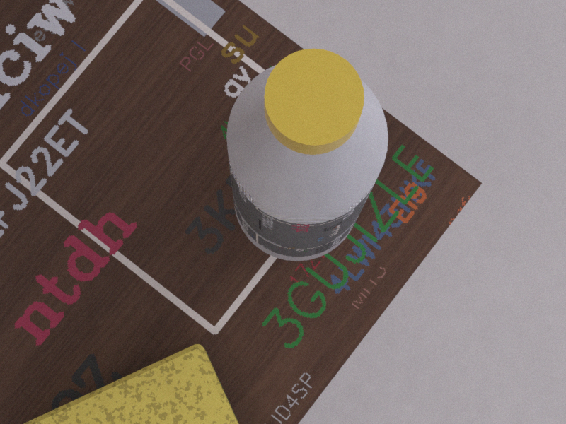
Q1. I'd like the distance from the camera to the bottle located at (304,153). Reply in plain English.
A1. Estimated at 36.4 centimeters.

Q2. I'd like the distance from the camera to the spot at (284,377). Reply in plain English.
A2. Estimated at 50.9 centimeters.

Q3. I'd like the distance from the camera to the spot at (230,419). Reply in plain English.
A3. Estimated at 47.9 centimeters.

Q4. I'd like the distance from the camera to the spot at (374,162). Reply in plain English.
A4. Estimated at 39.7 centimeters.

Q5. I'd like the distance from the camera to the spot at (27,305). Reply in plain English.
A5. Estimated at 51.2 centimeters.

